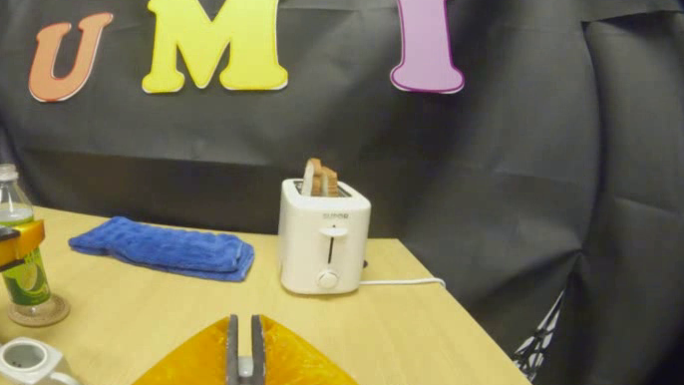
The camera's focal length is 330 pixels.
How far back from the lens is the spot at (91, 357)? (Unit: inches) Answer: Approximately 9.1 in.
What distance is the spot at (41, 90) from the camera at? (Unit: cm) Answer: Approximately 60.7 cm.
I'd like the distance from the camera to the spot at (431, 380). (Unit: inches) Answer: Approximately 11.5 in.
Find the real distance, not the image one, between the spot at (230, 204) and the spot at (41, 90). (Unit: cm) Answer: Approximately 75.6 cm.
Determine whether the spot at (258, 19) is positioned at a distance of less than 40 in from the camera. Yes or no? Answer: Yes.
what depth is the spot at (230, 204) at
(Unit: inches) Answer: Approximately 27.3 in.
